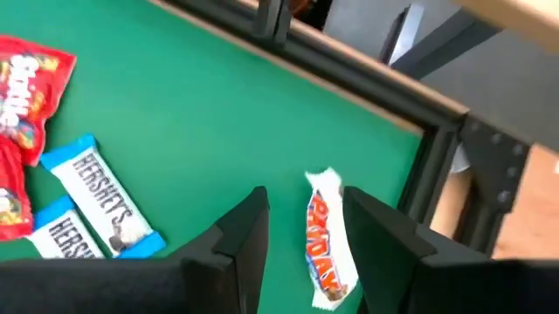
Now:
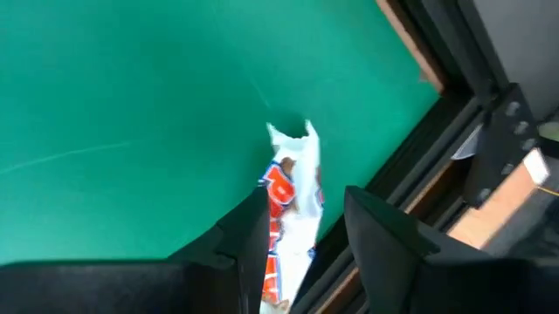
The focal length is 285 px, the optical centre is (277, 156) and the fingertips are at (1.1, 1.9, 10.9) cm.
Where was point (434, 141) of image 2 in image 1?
[428, 163]
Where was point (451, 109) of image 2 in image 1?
[429, 139]
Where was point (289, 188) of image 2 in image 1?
[325, 205]
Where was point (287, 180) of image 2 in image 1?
[323, 201]
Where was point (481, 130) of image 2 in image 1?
[462, 147]
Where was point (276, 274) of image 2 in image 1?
[333, 268]
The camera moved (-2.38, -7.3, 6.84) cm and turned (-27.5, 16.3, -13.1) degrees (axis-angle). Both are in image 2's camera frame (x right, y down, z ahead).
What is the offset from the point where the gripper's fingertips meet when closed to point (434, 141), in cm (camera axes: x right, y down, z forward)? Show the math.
In image 1: (428, 163)
Lens distortion: small
Without the rotation = (428, 163) rotated by (27.5, -16.3, 13.1) degrees = (353, 50)
Shift in y = 50 - 141 = -91 px
Pixels from centre = 50 - 156 = -106 px
Depth = (focal length * move down - pixels from centre * move ahead) / shift = (285 * (-7.3) - (-106) * 6.84) / (-91) = (-2080.5 - (-725.04)) / (-91) = -1355.46 / (-91) = 14.9 cm
Right of the camera = (x - centre x) * depth / focal length = (434 - 277) * 14.9 / 285 = 8.2 cm
Down from the camera = (y - centre y) * depth / focal length = (141 - 156) * 14.9 / 285 = -0.8 cm
Offset = (right, down, depth) - fingertips = (8.2, -0.8, 14.9) - (1.1, 1.9, 10.9) = (7.1, -2.7, 4.0) cm
Between the fingers? no
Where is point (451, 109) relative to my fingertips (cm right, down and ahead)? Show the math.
In image 1: (429, 139)
Lens distortion: small
Without the rotation = (429, 139) rotated by (27.5, -16.3, 13.1) degrees = (363, 26)
Shift in x = 363 - 451 = -88 px
Pixels from centre = 363 - 277 = 86 px
Depth = (focal length * move right - pixels from centre * move ahead) / shift = (285 * (-2.38) - 86 * 6.84) / (-88) = (-678.3 - 588.24) / (-88) = -1266.54 / (-88) = 14.4 cm
Right of the camera = (x - centre x) * depth / focal length = (451 - 277) * 14.4 / 285 = 8.8 cm
Down from the camera = (y - centre y) * depth / focal length = (109 - 156) * 14.4 / 285 = -2.4 cm
Offset = (right, down, depth) - fingertips = (8.8, -2.4, 14.4) - (1.1, 1.9, 10.9) = (7.7, -4.3, 3.5) cm
Between the fingers? no
